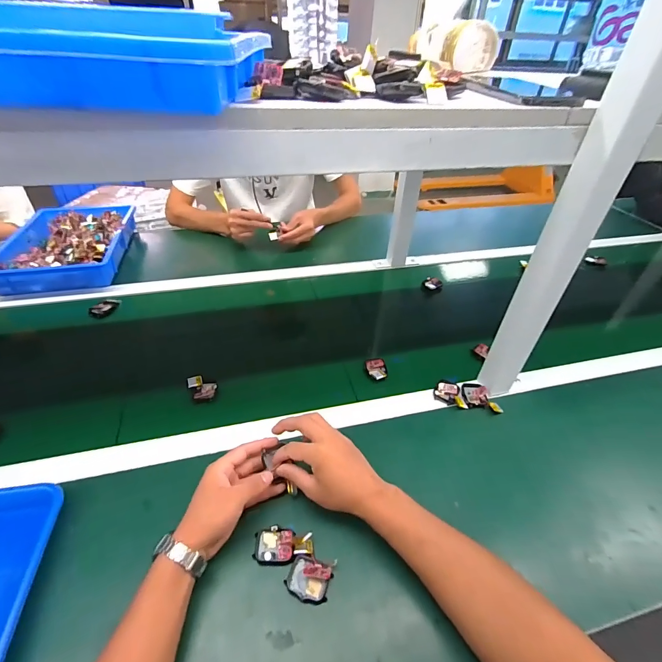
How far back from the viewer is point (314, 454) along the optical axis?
418mm

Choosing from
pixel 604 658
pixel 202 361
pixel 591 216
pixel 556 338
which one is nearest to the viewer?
pixel 604 658

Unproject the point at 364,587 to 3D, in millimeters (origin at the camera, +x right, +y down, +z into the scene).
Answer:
(37, 278, 389)

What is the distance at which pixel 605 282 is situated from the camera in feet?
4.936

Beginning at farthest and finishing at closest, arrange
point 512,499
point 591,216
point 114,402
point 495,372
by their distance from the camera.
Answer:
point 114,402 → point 495,372 → point 512,499 → point 591,216

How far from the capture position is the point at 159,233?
3.435 feet

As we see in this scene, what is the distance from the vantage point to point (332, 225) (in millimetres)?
1112

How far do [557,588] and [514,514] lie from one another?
8.4 centimetres

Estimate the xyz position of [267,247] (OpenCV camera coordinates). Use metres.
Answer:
(-0.182, -0.237, 1.028)

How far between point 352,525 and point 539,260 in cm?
40.7

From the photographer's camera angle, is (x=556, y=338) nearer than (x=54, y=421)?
No

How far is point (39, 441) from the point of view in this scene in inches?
22.39

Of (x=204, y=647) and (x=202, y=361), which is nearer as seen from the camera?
(x=204, y=647)

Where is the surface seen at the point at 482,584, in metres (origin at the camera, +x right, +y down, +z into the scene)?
(0.142, 0.236, 0.336)

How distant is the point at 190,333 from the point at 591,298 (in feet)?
5.576

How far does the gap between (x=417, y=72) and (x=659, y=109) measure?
9.02 inches

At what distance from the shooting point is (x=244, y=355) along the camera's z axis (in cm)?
85.7

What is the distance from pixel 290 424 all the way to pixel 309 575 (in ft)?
0.538

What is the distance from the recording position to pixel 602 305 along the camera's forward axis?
5.219 ft

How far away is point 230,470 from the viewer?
1.392 ft

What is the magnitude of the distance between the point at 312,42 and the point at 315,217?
479 millimetres

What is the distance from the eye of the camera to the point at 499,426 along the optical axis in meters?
0.553

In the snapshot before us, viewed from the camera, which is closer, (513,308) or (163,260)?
(513,308)
